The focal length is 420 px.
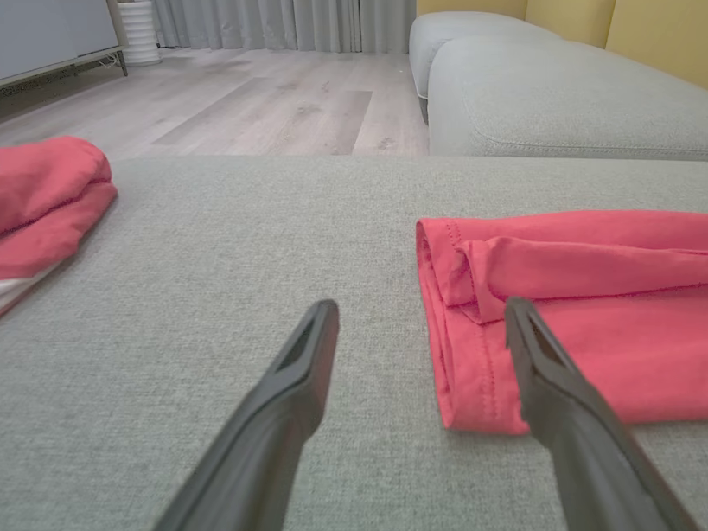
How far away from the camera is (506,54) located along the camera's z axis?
100.7 centimetres

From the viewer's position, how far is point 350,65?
2890 millimetres

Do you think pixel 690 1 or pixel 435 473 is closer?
pixel 435 473

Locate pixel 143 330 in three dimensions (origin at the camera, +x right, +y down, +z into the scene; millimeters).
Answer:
(-98, 31, 214)

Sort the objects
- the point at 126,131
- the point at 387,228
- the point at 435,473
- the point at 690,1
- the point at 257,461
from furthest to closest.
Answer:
the point at 126,131
the point at 690,1
the point at 387,228
the point at 435,473
the point at 257,461

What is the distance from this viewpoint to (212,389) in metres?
0.182

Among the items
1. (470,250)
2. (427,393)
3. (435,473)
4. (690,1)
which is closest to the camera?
(435,473)

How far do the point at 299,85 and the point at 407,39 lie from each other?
4.550 ft

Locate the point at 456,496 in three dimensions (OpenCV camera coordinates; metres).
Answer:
(0.035, 0.079, 0.137)

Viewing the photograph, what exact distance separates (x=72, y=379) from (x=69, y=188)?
15.1 centimetres

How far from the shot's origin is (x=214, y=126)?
1775mm

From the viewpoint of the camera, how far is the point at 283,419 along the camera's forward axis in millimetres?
74

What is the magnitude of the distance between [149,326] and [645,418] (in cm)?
22.2

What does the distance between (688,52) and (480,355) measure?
1.191m

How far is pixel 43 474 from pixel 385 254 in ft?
0.572

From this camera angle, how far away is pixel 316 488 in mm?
145

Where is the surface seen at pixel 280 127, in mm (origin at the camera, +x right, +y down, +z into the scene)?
(-282, -545, 1748)

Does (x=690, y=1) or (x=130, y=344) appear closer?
(x=130, y=344)

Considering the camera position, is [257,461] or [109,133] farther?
[109,133]

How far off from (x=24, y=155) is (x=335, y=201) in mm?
197

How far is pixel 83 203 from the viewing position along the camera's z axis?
0.300 meters

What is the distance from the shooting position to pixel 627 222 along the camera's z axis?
0.673 ft

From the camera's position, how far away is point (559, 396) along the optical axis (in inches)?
2.80
